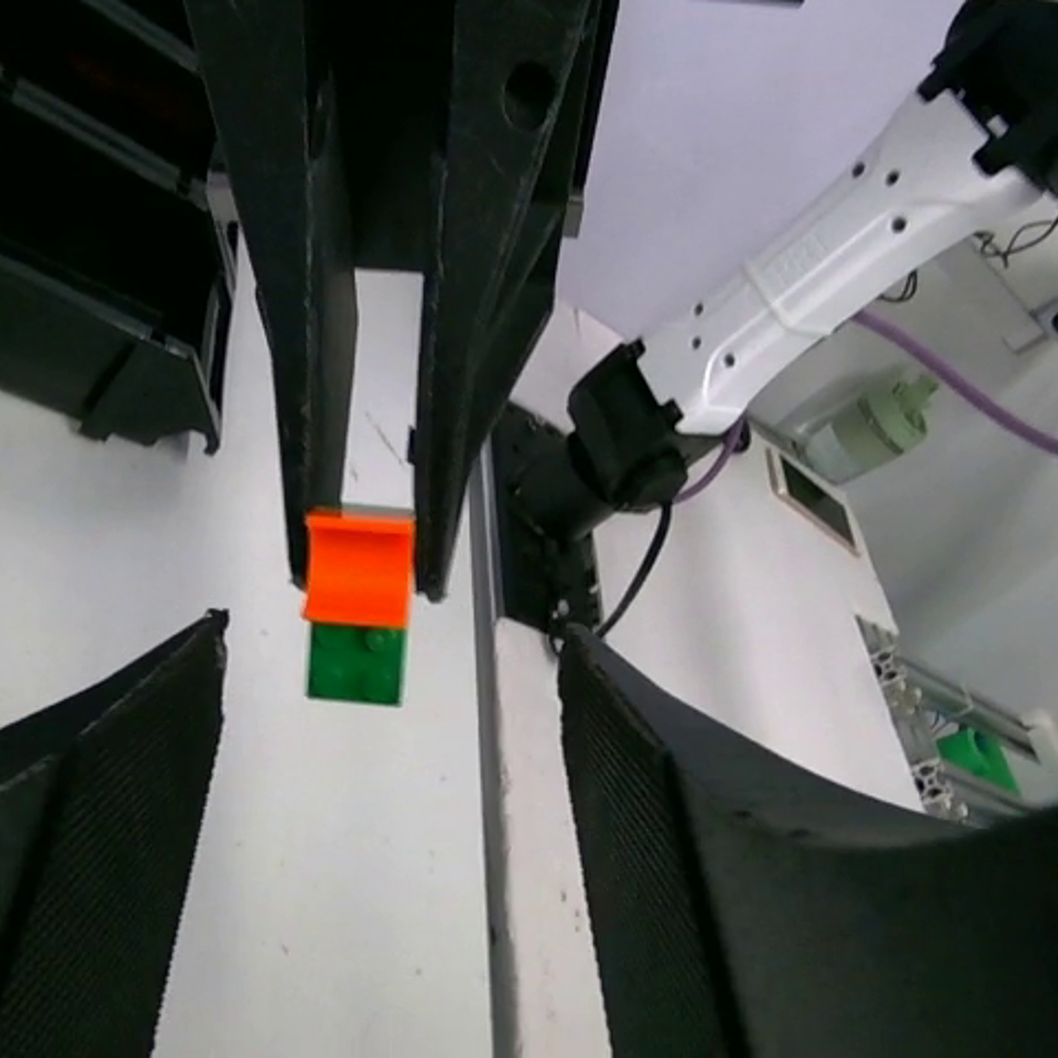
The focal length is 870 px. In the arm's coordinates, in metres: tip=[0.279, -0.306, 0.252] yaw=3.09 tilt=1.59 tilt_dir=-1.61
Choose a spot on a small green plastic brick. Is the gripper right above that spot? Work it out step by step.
Small green plastic brick: pixel (353, 662)
Going straight down, the gripper lands at: (388, 636)
Error right in the image: about -0.008 m
Error up in the image: about -0.009 m
Image right, in the arm's axes = (cos(yaw), sin(yaw)) = (cos(3.09), sin(3.09)) = (-0.999, 0.052)
Image up, in the arm's axes = (-sin(yaw), cos(yaw)) = (-0.052, -0.999)
Move = error right * image right + error up * image up = -0.008 * (-0.999, 0.052) + (-0.009) * (-0.052, -0.999) = (0.008, 0.009) m
Goal = tip + move = (0.279, -0.306) + (0.008, 0.009) = (0.287, -0.297) m
Length of the move = sqrt(0.008^2 + 0.009^2) = 0.012 m
Lined up (within 0.02 m)? 0.012 < 0.02, so yes
